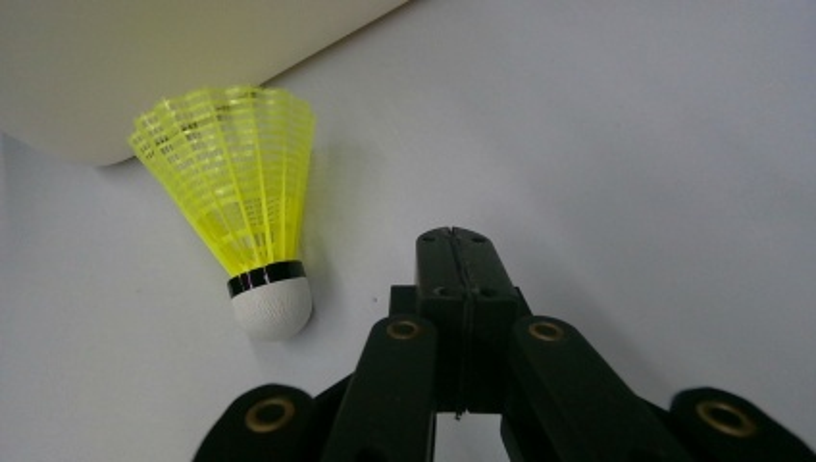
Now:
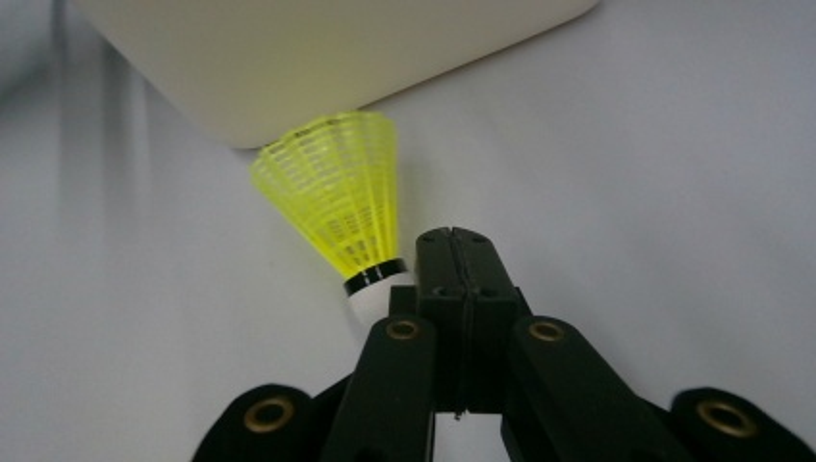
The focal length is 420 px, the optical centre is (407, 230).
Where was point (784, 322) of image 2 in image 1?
[685, 283]
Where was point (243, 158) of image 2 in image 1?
[110, 175]
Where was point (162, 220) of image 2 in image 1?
[25, 257]
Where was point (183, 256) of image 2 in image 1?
[48, 295]
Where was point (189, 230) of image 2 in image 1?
[54, 264]
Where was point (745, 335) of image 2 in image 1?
[646, 304]
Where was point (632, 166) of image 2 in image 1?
[522, 130]
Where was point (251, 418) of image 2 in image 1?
on the gripper
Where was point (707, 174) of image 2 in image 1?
[601, 128]
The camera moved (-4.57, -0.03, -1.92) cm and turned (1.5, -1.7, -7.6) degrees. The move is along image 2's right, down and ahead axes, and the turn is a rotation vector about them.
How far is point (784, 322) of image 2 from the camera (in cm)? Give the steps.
In image 1: (685, 283)
Lens distortion: small
Corrected for the turn = (685, 283) rotated by (-1.5, 1.7, 7.6) degrees = (694, 333)
Shift in x = 694 - 784 = -90 px
Pixels from centre = 694 - 407 = 287 px
Depth = (focal length · move right - pixels from centre · move ahead) / shift = (420 · (-4.57) - 287 · (-1.92)) / (-90) = (-1919.4 - (-551.04)) / (-90) = -1368.36 / (-90) = 15.2 cm
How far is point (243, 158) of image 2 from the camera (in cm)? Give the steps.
In image 1: (110, 175)
Lens distortion: small
Corrected for the turn = (110, 175) rotated by (-1.5, 1.7, 7.6) degrees = (138, 150)
Shift in x = 138 - 243 = -105 px
Pixels from centre = 138 - 407 = -269 px
Depth = (focal length · move right - pixels from centre · move ahead) / shift = (420 · (-4.57) - (-269) · (-1.92)) / (-105) = (-1919.4 - 516.48) / (-105) = -2435.88 / (-105) = 23.2 cm
